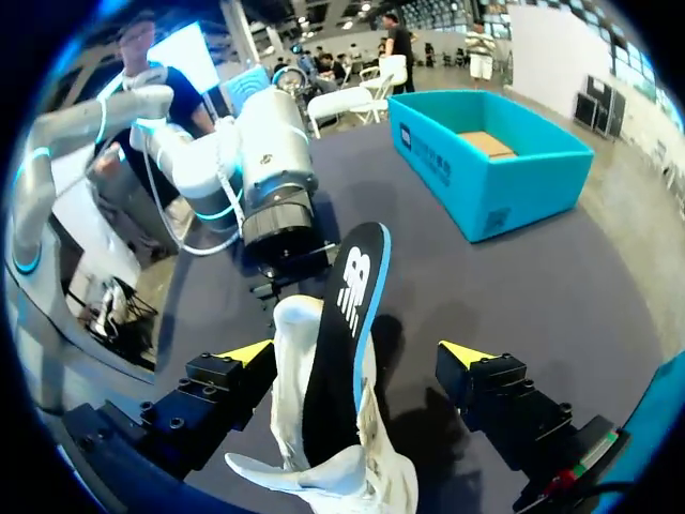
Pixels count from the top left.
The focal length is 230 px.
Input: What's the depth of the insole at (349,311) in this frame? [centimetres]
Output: ~15.0cm
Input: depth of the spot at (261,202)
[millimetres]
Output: ~236mm
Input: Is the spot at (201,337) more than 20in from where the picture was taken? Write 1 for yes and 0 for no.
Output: 0
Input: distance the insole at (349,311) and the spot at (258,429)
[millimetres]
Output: ~229mm
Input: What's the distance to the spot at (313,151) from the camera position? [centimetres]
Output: ~62.1cm
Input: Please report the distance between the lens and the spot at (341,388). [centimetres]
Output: ~13.7cm
